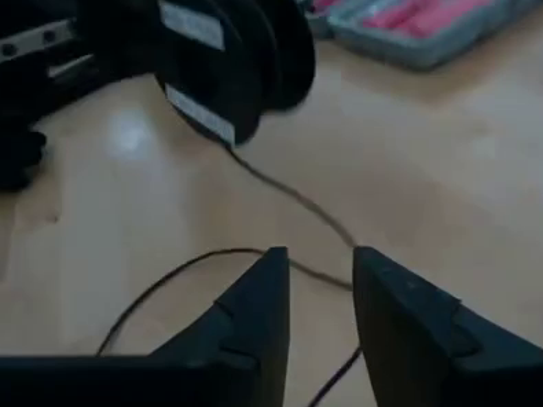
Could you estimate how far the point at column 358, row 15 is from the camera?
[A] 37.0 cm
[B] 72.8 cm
A
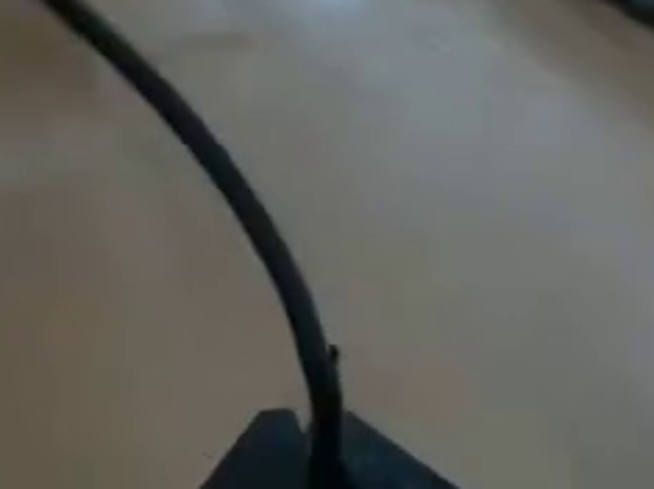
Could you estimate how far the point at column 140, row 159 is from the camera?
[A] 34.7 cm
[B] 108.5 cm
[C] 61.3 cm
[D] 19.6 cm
D
